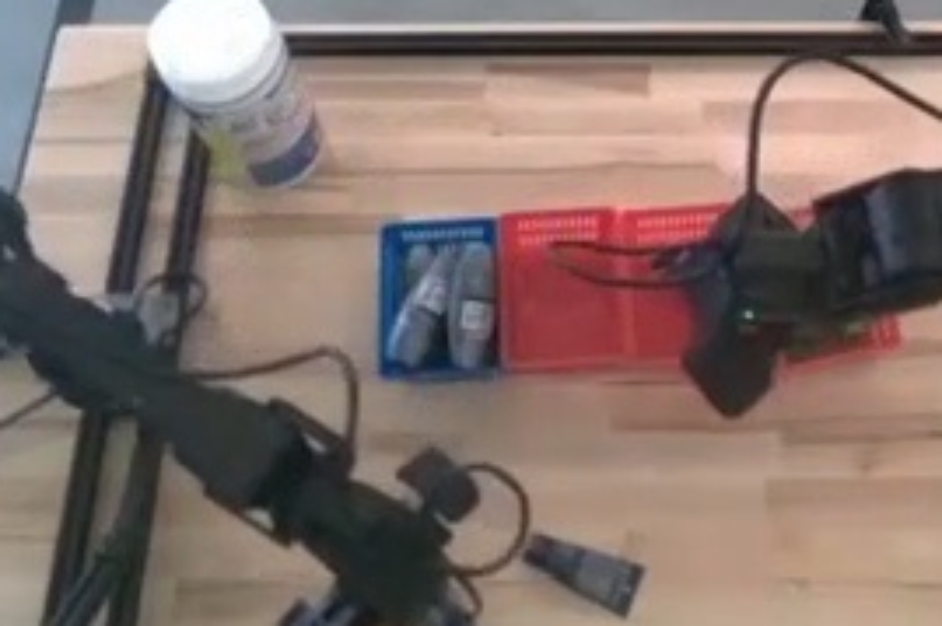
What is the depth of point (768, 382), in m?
0.79
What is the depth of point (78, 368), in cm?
68.4
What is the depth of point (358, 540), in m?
0.72
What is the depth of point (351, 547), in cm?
73.0
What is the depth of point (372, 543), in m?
0.73
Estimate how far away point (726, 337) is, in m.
0.79
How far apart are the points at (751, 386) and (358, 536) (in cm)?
28.3
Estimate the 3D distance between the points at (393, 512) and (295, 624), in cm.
17.5
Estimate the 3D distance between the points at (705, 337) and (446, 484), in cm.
24.9
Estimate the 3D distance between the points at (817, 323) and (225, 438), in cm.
40.0
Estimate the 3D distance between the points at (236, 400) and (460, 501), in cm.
21.6
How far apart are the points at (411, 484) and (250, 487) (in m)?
0.18
